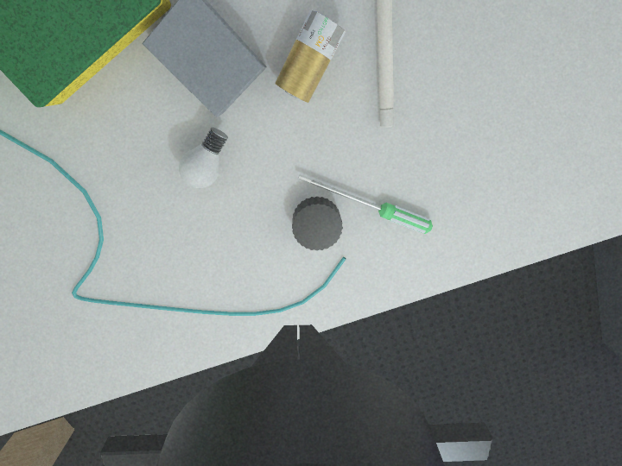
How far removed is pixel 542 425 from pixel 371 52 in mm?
1861

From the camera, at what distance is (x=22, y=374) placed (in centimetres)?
37.2

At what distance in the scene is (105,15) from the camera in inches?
9.26

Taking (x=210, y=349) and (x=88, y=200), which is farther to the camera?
(x=210, y=349)

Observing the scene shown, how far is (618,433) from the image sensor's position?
1646 millimetres

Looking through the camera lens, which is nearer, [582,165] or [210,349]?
[582,165]

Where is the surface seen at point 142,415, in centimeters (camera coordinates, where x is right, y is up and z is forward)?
(-65.5, -70.8, 153.2)

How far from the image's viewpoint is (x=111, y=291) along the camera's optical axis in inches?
13.37

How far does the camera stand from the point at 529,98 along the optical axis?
11.31 inches

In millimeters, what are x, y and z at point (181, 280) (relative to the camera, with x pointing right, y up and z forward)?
(-110, -40, 337)

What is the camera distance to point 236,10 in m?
0.260

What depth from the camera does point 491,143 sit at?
0.982 feet

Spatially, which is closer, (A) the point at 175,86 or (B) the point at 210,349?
(A) the point at 175,86

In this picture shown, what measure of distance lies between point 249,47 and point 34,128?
0.167m

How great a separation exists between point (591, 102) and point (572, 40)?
1.89 inches

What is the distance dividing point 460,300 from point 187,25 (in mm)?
1324

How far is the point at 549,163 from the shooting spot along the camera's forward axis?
30.7cm
